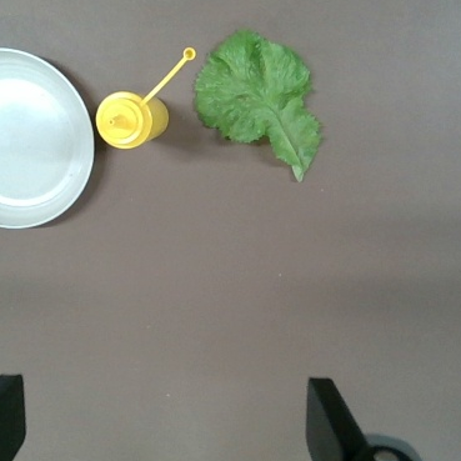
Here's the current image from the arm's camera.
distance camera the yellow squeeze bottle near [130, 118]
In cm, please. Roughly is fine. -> Maybe 39 cm.
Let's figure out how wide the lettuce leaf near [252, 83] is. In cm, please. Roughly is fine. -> Something like 14 cm.
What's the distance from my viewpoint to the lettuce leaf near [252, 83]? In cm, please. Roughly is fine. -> It's about 51 cm away.
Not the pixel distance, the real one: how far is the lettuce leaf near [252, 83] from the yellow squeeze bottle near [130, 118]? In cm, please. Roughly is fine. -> About 18 cm.
